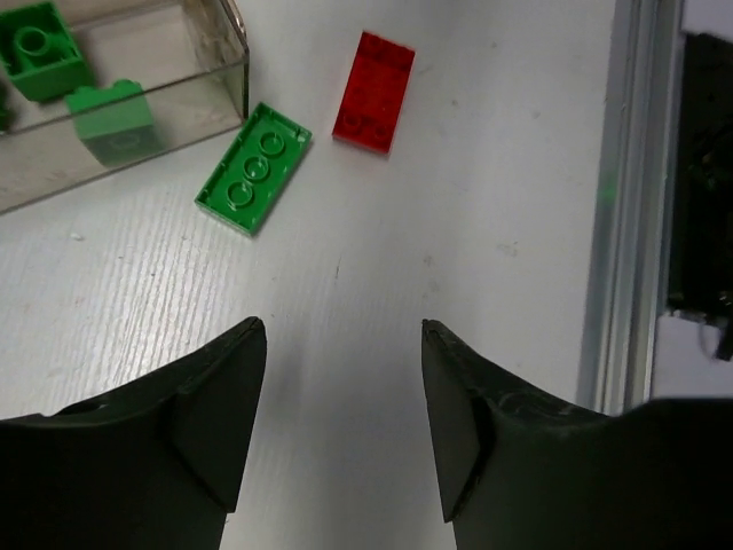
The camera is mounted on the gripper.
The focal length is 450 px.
[request] Of the spot at (x=113, y=212) and the bare table located at (x=493, y=229), which is a longer way from the camera?
[reply] The bare table located at (x=493, y=229)
[request] For my depth test, please say which of the spot at (x=69, y=147) and the spot at (x=173, y=135) is the farther object.
[reply] The spot at (x=173, y=135)
[request] what's the gap in depth from the spot at (x=401, y=437) to the spot at (x=678, y=227)
Measure in millimetres. A rough figure will do.
[reply] 50 mm
